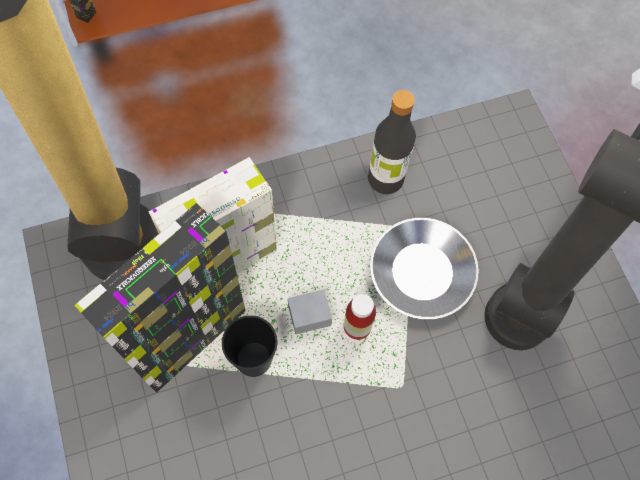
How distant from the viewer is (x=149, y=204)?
1184mm

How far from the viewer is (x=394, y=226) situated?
115.2 centimetres

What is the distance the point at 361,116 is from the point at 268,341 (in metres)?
1.256

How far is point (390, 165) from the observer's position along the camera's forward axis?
1.110 meters

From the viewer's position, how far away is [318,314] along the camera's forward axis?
42.48 inches

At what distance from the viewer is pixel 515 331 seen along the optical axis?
1.078 meters

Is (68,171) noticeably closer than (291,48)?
Yes

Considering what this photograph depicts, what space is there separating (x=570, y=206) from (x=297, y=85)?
120.6 cm

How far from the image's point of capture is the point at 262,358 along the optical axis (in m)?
1.086

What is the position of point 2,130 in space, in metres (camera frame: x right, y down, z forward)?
(-0.928, -0.320, 2.144)

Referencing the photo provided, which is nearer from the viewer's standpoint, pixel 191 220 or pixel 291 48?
pixel 191 220

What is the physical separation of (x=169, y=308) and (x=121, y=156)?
1349 millimetres

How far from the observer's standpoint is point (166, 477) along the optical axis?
1023mm

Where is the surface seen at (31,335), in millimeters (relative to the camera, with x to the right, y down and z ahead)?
(-751, 249, 1909)

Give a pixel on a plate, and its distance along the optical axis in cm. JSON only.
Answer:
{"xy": [424, 268], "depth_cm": 114.6}

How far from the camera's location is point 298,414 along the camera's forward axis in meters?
1.060

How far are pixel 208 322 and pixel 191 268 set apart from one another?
20.2cm

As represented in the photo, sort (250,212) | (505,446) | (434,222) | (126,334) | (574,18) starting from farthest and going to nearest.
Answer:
(574,18) > (434,222) > (505,446) > (250,212) > (126,334)

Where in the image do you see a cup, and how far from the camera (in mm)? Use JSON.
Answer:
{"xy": [250, 345], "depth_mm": 1093}
